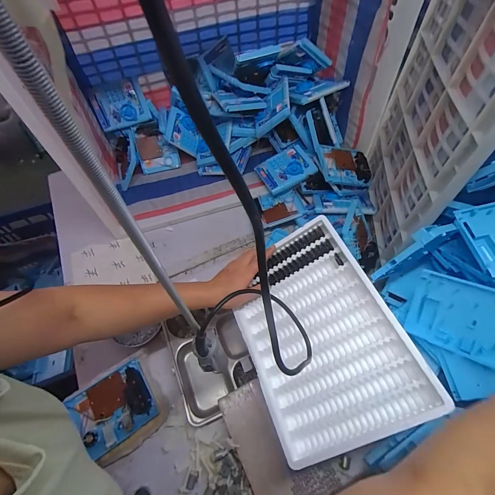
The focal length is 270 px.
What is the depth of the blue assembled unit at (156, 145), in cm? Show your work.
Opposite edges: (151, 121), (163, 171)
Physical span ~ 17.8 cm
Span in the image = sqrt((163 - 151)**2 + (171 - 121)**2) = 51 px
Depth = focal length * physical span / span in the image = 270 * 17.8 / 51 = 94.2 cm
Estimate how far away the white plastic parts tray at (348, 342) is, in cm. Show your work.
Opposite edges: (295, 232), (374, 442)
Physical span ~ 39.7 cm
Span in the image = sqrt((374 - 295)**2 + (442 - 232)**2) = 224 px
Depth = focal length * physical span / span in the image = 270 * 39.7 / 224 = 47.9 cm
